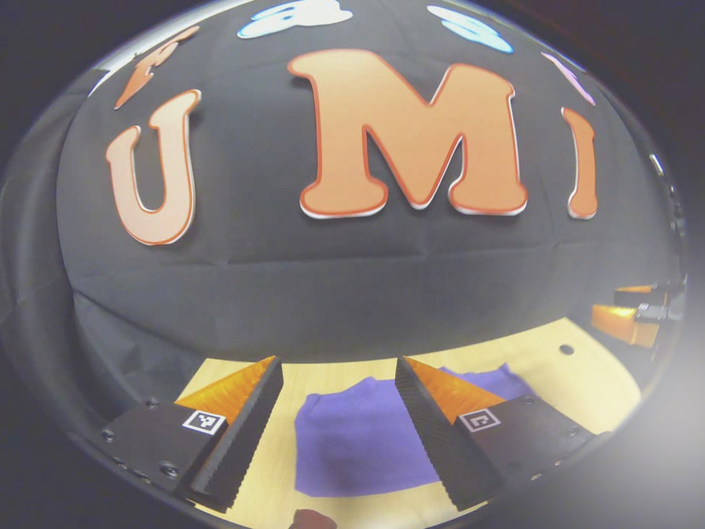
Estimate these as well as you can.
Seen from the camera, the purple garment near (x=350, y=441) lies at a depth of 11.8 in.
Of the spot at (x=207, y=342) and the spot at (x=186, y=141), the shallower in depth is the spot at (x=186, y=141).
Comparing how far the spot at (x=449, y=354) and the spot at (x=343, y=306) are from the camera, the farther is the spot at (x=449, y=354).
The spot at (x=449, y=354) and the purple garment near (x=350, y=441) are 13.2 in apart.
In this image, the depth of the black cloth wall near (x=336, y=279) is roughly 15.4 in.
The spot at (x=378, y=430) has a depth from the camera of 12.7 in.
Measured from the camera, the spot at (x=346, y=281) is 15.5 in away.
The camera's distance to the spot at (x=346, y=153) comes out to 10.8 in.
